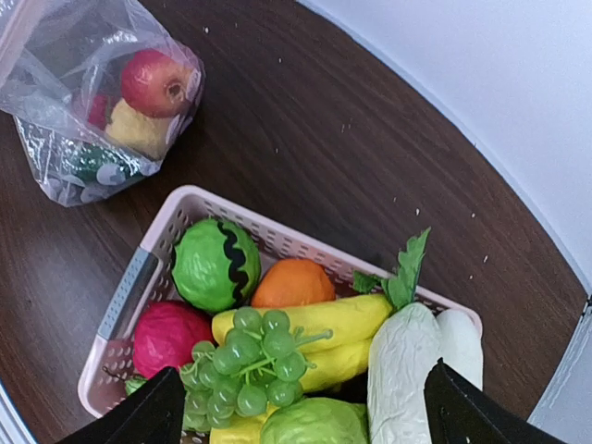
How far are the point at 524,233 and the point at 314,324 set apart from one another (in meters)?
0.359

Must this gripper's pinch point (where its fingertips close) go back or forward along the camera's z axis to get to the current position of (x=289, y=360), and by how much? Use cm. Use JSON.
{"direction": "forward", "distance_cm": 8.4}

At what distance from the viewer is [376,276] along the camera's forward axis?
239mm

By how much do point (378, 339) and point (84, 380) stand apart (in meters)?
0.227

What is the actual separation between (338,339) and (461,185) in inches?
11.24

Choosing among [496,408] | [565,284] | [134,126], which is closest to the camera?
[496,408]

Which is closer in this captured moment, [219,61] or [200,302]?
[200,302]

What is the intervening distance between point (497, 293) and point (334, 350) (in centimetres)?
25.7

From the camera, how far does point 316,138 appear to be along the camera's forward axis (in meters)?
0.372

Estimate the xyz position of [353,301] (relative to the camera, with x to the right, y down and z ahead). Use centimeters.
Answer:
(3.9, 5.9, 22.0)

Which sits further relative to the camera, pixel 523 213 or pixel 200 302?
pixel 523 213

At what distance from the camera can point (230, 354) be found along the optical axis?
0.546ft

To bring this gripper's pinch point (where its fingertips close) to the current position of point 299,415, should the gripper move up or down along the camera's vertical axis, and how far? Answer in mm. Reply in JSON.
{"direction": "down", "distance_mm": 60}

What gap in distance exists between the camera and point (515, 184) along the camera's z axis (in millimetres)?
407

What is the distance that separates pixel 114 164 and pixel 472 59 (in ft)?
1.463

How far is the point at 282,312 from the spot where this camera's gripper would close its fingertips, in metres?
0.103

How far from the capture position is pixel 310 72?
407mm

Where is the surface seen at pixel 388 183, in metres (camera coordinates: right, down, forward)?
(0.105, -0.043, 0.364)

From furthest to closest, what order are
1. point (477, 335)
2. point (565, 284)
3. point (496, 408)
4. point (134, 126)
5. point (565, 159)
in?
point (565, 284), point (565, 159), point (134, 126), point (477, 335), point (496, 408)

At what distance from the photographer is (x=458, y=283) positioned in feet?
1.099

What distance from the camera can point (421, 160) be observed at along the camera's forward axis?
382mm

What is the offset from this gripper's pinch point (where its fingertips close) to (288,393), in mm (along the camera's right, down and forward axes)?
(-9, 51, 80)

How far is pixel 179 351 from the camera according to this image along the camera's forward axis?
0.215 m

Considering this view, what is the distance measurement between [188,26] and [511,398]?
2.352 ft

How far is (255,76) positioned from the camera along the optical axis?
0.394m

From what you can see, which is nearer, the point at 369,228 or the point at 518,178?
the point at 369,228

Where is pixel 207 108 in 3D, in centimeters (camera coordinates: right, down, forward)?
(-11.7, -14.0, 36.8)
